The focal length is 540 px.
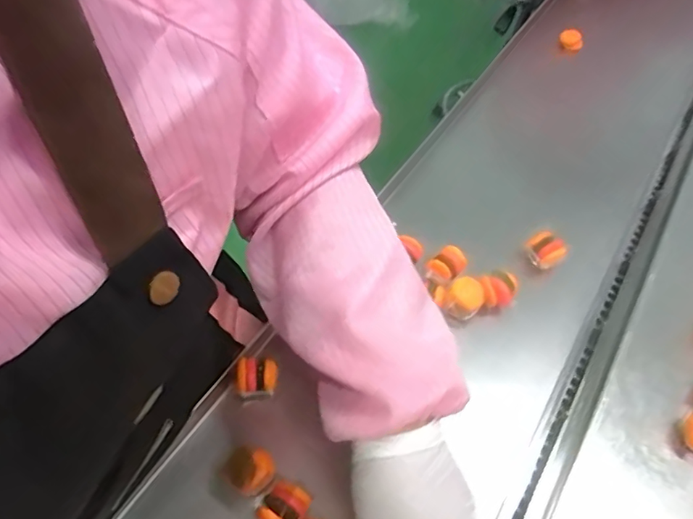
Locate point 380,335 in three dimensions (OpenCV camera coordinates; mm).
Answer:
(21, 46, 322)

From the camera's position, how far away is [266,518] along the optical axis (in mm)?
364

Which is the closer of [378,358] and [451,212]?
[378,358]

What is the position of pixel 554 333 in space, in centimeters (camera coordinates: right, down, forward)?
(62.2, 22.3, 160.5)

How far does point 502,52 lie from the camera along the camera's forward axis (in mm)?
1402

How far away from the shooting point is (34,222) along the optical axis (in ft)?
0.66

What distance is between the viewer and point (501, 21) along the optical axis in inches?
59.67

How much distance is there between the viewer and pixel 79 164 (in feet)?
0.64

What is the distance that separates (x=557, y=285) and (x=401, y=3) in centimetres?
123.8

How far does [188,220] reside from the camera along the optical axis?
25.1cm

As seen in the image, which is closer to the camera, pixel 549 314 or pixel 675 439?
pixel 675 439

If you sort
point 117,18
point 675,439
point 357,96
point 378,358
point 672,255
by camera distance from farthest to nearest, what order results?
point 672,255
point 675,439
point 357,96
point 378,358
point 117,18

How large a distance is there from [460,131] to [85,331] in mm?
1549

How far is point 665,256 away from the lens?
2.011 ft

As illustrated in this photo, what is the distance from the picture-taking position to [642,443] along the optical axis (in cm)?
41.9

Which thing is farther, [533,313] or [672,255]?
[533,313]

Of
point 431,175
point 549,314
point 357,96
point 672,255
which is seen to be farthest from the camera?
point 431,175

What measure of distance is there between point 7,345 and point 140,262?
5.6 cm

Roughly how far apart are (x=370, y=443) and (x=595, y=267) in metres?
1.34

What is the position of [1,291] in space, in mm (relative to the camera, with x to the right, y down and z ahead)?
(-121, 11, 190)

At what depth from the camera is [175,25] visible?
0.652 feet

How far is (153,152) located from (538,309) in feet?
5.33

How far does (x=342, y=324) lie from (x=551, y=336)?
143.5 cm
